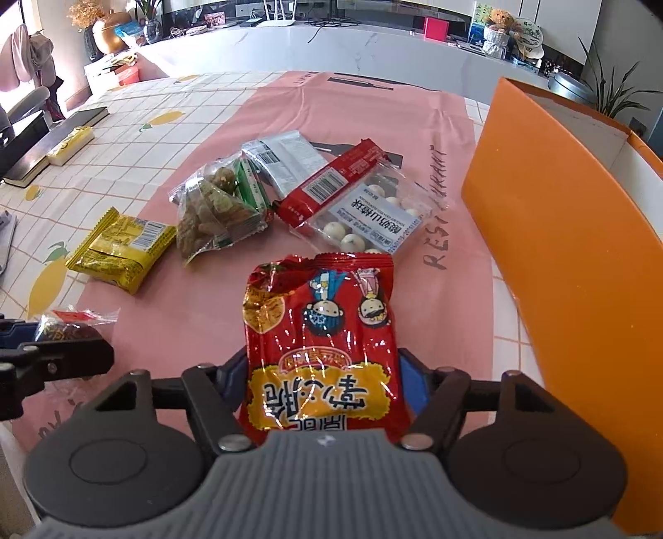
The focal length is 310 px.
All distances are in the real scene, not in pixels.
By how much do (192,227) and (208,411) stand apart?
0.512 ft

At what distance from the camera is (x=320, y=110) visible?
34.3 cm

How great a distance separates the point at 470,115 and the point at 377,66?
1.292 metres

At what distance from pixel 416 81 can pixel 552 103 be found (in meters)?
1.486

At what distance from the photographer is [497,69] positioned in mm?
1134

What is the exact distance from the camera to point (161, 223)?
21.5 centimetres

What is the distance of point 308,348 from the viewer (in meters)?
0.128

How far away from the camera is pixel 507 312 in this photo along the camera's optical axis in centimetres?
19.0

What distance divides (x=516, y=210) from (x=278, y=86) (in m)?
0.376

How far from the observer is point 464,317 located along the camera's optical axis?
0.187m

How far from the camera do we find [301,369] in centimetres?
12.4

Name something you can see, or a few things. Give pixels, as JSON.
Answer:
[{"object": "coat rack", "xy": [29, 54]}]

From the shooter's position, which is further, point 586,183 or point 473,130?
point 473,130

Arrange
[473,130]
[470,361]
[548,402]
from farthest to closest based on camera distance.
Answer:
[473,130] > [470,361] > [548,402]

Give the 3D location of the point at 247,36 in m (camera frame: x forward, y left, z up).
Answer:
(1.286, 0.439, 1.338)

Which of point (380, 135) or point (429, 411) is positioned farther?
point (380, 135)

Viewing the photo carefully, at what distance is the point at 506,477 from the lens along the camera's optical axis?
42 mm

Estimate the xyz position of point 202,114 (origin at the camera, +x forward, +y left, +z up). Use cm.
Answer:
(35.0, 16.7, 22.1)
